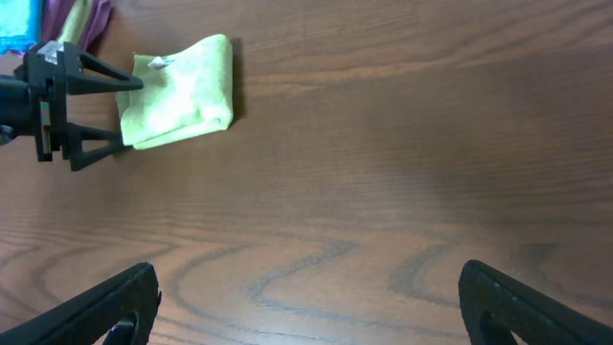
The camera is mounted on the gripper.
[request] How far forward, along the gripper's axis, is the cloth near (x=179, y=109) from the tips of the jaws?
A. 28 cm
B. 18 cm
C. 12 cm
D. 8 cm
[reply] A
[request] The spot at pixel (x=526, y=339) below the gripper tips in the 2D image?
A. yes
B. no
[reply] A
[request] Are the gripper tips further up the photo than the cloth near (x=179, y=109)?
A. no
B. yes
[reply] A
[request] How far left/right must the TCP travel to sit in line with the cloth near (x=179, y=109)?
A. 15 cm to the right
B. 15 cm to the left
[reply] B
